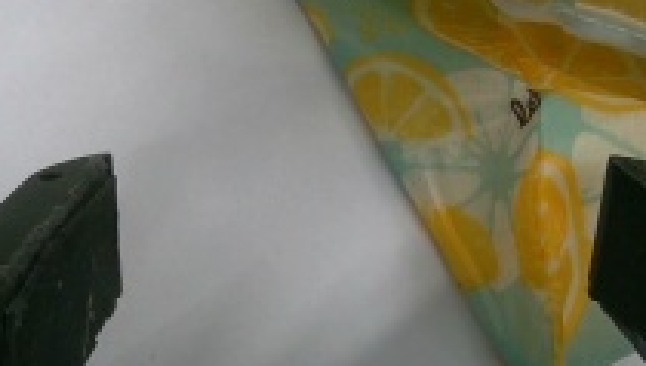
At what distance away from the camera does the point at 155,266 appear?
132mm

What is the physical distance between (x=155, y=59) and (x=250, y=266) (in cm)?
5.2

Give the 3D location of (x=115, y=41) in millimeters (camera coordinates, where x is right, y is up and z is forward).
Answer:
(-47, 32, 150)

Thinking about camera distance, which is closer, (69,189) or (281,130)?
(69,189)

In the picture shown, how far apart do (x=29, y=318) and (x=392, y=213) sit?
0.280 feet

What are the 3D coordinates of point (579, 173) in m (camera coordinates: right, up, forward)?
(0.045, 0.002, 0.119)

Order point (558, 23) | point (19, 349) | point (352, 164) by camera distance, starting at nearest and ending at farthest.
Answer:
1. point (19, 349)
2. point (558, 23)
3. point (352, 164)

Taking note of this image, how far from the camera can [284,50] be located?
0.153 metres

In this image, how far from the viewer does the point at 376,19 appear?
147mm

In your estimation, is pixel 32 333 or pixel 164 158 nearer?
pixel 32 333

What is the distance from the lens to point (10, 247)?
0.069 meters

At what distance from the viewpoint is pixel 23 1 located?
151 mm

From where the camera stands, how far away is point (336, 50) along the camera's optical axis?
147mm

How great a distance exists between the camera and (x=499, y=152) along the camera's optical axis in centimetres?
12.7

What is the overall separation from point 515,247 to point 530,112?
0.083 feet

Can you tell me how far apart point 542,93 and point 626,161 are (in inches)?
1.34

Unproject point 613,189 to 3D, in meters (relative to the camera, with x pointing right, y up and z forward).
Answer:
(0.040, -0.001, 0.093)

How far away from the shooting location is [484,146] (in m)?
0.129

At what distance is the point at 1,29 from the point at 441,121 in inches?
3.95

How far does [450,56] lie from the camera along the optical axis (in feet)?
0.448

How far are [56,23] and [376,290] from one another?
9.4 centimetres

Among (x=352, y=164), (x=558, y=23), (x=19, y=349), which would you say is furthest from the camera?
(x=352, y=164)

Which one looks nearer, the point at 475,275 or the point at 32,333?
the point at 32,333
